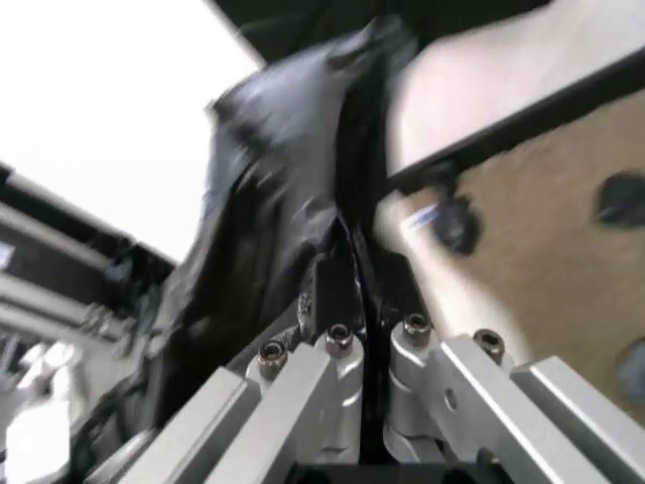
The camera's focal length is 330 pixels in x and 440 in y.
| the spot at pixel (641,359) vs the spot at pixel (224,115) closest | the spot at pixel (224,115) |
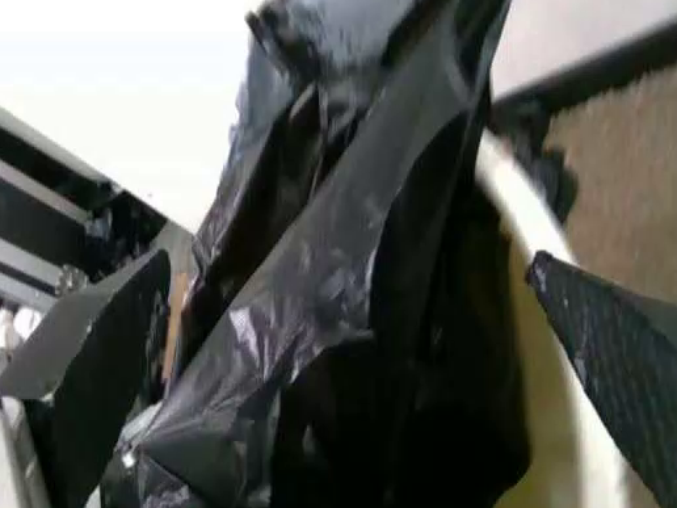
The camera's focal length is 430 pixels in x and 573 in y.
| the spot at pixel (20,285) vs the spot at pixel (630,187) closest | the spot at pixel (630,187) |
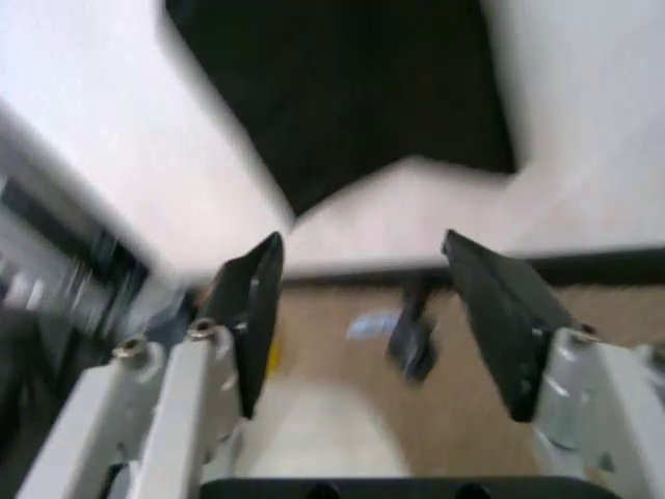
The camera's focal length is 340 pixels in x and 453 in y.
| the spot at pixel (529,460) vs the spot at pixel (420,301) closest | the spot at pixel (529,460) |
